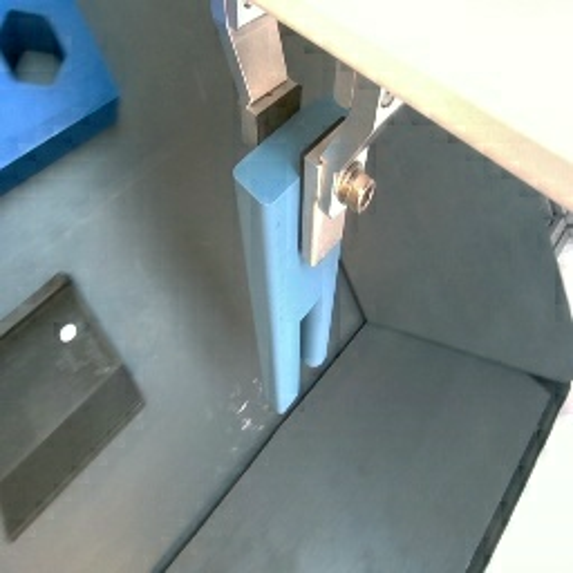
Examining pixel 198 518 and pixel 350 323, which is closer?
pixel 198 518

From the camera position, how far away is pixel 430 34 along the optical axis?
6.8 centimetres

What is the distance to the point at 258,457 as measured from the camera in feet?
1.247

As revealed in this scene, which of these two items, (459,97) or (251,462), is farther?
(251,462)

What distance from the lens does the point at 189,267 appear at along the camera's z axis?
35.7 centimetres

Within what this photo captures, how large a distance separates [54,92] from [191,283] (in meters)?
0.165

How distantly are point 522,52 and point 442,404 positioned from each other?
1.275ft

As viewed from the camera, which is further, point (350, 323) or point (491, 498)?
point (350, 323)

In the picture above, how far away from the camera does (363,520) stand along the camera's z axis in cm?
34.9

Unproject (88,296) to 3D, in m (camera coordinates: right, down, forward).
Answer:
(-0.174, 0.007, 0.316)

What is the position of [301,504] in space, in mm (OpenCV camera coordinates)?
(22, 169, 358)

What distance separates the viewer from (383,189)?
1.276ft

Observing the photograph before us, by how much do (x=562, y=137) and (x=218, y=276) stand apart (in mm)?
331

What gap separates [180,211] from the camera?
0.353 metres

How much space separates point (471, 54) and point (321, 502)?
354 mm

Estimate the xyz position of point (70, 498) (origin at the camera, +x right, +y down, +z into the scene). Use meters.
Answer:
(-0.188, 0.143, 0.311)

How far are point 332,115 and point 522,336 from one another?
0.383 meters

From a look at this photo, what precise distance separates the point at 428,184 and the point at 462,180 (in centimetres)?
3.3

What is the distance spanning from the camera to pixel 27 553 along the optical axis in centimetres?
29.7

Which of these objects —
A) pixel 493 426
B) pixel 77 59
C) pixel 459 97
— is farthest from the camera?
pixel 493 426

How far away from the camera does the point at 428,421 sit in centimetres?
39.0

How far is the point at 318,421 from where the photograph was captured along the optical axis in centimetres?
39.5

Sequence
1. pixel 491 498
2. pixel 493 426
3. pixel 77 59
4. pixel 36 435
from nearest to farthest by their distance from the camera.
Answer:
pixel 77 59, pixel 36 435, pixel 491 498, pixel 493 426
